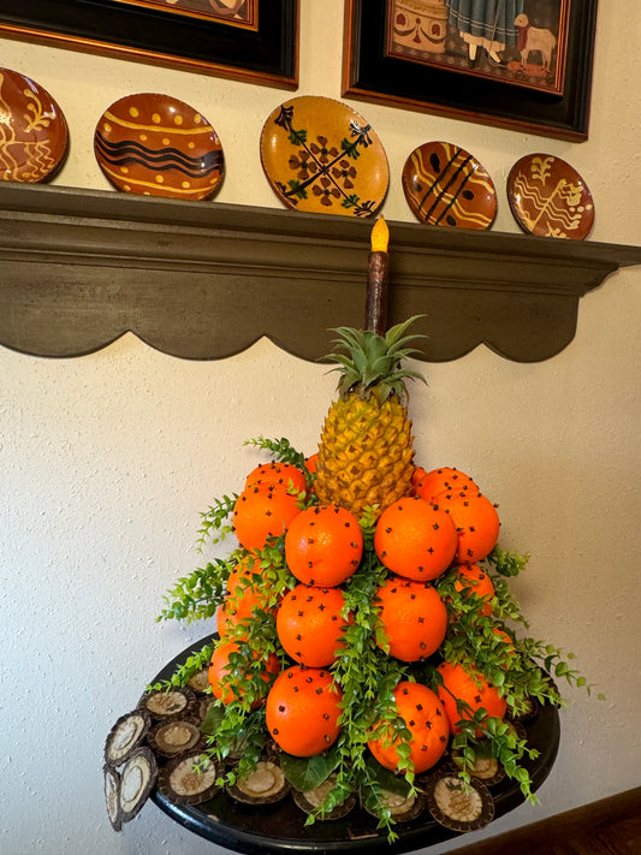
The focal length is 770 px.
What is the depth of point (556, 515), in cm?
120.6
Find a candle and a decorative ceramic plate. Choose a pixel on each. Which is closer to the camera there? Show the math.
Candle: pixel (378, 279), depth ≈ 83.0 cm
Decorative ceramic plate: pixel (324, 158), depth ≈ 98.9 cm
Comparison: 83.0 < 98.9
Closer: candle
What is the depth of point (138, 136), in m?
0.901
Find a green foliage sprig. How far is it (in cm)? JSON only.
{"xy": [199, 592], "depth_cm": 81.4}
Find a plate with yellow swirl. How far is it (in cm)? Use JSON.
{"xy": [159, 148], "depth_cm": 90.9}
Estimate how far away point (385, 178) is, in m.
1.011
